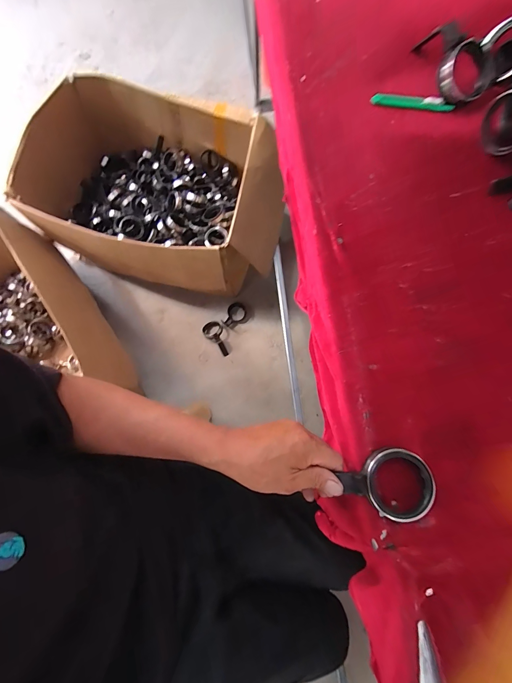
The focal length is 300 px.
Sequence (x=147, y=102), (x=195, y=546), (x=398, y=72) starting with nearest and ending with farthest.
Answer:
(x=195, y=546) < (x=398, y=72) < (x=147, y=102)

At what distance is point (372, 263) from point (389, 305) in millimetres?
60

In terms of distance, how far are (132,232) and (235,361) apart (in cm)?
54.0

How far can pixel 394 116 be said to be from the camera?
44.6 cm

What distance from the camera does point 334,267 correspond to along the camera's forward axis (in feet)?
1.310

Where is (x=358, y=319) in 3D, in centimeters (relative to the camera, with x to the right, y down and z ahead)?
(13.2, -2.8, 38.4)

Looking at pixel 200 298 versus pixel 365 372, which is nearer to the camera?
pixel 365 372

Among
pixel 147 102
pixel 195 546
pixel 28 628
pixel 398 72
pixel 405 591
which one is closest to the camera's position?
pixel 28 628

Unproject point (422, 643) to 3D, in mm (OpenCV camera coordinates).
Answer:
(166, 301, 299)

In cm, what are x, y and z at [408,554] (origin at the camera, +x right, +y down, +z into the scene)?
(16.5, 23.2, 32.6)

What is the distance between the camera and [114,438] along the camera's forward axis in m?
0.357

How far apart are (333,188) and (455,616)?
511 millimetres

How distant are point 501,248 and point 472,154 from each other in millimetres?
142

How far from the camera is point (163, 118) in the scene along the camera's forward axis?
983 mm

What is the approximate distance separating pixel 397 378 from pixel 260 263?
0.654 metres

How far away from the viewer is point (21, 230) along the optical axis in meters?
0.887

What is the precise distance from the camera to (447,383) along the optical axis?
0.362 metres

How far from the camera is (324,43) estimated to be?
47.8 cm

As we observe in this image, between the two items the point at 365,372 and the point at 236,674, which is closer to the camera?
the point at 365,372

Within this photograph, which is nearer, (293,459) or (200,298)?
(293,459)

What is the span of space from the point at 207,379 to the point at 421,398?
795mm

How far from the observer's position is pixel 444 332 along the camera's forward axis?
373 mm

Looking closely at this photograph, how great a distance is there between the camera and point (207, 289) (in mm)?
965
